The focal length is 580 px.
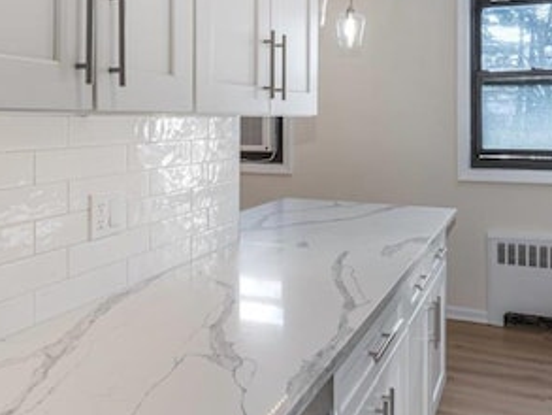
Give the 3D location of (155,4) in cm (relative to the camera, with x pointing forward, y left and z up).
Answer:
(110, 24, 40)

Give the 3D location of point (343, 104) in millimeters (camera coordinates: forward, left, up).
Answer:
(4342, -520, 792)

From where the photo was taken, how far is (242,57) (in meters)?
1.47

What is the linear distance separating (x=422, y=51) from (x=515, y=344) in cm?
204

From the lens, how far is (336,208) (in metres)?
2.97

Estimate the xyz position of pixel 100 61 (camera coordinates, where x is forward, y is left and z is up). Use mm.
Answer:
(953, 292, 246)

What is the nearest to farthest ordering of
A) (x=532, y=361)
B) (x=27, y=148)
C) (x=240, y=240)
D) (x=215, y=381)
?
1. (x=215, y=381)
2. (x=27, y=148)
3. (x=240, y=240)
4. (x=532, y=361)

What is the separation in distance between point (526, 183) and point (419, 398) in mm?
2194

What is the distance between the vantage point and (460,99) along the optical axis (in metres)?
3.97

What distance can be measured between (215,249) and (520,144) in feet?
9.10

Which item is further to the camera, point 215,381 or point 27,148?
point 27,148

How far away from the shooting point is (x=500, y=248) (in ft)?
12.9

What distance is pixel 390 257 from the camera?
1961 millimetres

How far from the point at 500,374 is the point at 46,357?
9.10 ft

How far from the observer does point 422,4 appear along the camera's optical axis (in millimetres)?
4010

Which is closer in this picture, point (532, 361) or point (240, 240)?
point (240, 240)

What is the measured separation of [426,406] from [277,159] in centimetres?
259

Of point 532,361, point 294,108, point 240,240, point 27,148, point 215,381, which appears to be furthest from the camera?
point 532,361

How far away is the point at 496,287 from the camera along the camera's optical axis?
13.0 ft

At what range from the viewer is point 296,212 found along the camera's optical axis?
113 inches

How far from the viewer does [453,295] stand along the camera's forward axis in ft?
13.6

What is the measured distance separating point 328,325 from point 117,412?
54 centimetres

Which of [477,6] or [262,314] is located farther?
[477,6]
